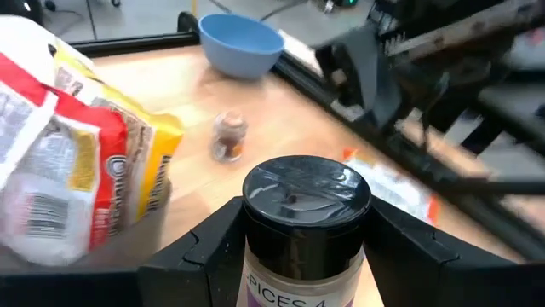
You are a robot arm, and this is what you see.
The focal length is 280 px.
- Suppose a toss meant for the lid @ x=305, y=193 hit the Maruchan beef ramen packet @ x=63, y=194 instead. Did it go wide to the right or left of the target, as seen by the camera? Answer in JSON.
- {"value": "left"}
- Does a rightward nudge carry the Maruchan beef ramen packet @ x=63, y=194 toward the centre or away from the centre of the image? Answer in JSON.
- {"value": "toward the centre"}
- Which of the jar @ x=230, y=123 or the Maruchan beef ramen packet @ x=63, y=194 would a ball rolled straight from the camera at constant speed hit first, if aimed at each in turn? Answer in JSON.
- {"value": "the Maruchan beef ramen packet"}
